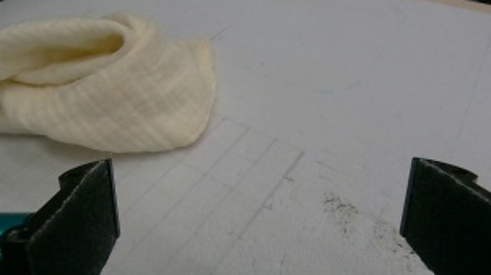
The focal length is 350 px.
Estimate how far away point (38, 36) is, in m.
0.21
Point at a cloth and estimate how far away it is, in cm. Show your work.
Position in the image: (90, 83)
Edges: (61, 142), (83, 19)
Size in pixels = sqrt((83 - 61)^2 + (142 - 19)^2) = 125 px
Real size ≈ 7.3 cm
Distance = focal length * real size / size in pixels = 350 * 7.3 / 125 = 20.4 cm
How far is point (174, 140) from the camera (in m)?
0.22
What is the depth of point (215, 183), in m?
0.20
